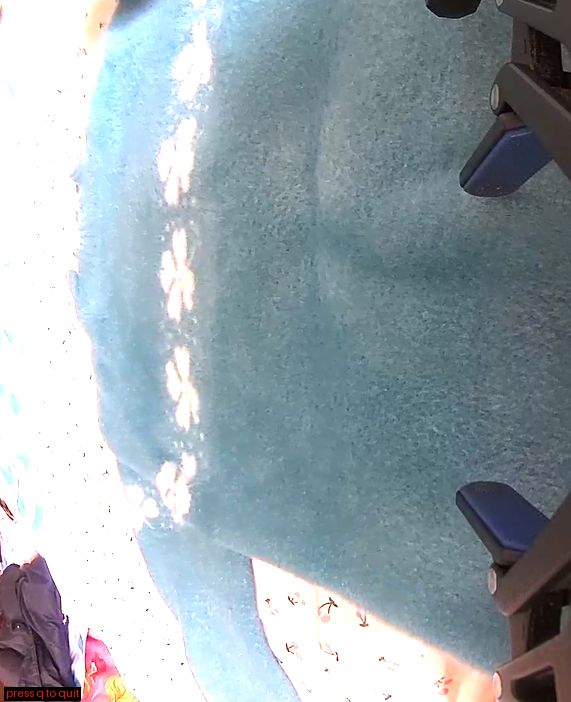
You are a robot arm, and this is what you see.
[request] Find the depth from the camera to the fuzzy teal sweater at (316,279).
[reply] approx. 8.1 in
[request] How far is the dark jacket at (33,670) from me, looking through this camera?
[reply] approx. 22.7 in
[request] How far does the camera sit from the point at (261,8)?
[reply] approx. 8.5 in
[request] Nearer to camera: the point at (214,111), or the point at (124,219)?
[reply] the point at (214,111)
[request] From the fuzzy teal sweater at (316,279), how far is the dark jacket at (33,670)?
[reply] approx. 31.5 in
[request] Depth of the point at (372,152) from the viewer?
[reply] approx. 7.0 in
